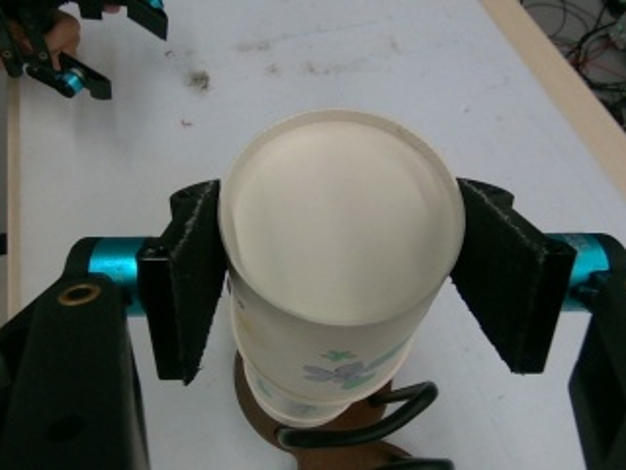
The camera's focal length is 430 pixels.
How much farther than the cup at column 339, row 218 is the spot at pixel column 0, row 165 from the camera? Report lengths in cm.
98.4
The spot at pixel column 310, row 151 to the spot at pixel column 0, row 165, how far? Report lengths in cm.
127.9
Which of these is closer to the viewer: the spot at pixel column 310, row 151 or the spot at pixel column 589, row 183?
spot at pixel column 310, row 151
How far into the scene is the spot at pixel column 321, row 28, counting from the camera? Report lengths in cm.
46.4
